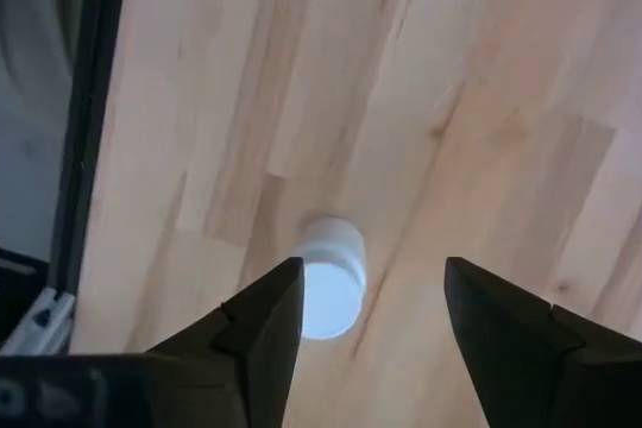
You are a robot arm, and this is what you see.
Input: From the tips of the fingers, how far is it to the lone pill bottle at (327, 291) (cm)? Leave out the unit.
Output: 5.7
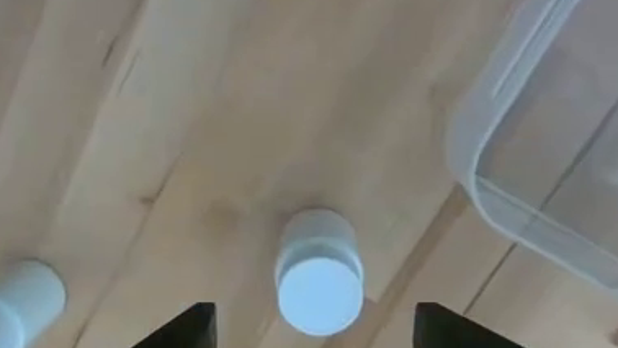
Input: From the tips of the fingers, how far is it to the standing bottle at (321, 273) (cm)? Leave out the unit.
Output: 11.0
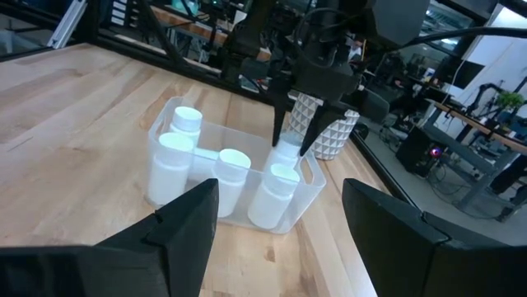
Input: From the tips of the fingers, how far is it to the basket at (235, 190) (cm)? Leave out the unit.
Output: 17.6
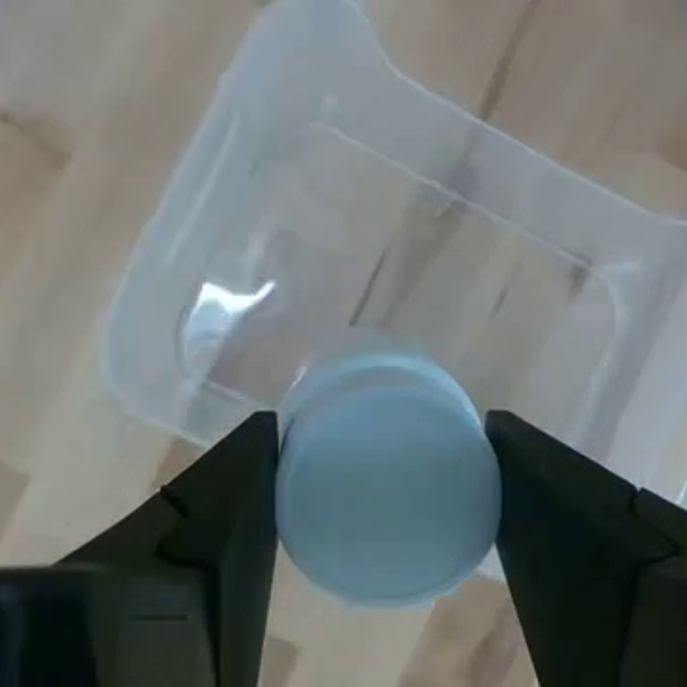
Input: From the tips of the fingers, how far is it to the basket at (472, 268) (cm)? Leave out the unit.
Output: 17.9
